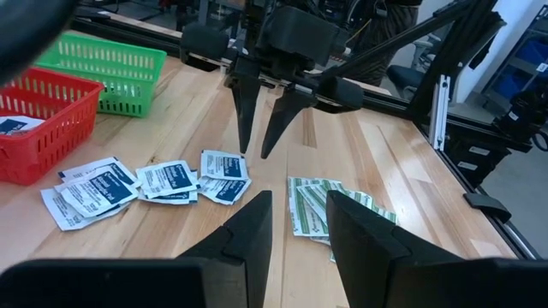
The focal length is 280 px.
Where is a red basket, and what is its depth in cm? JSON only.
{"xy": [52, 97], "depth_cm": 28.5}
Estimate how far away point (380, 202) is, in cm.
33.2
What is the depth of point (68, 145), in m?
0.258
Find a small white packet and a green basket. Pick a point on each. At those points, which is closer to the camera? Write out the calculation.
Small white packet: pixel (166, 178), depth: about 27.1 cm
Green basket: pixel (122, 65), depth: about 39.1 cm
Comparison: 27.1 < 39.1
Closer: small white packet
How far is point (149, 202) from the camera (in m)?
0.246
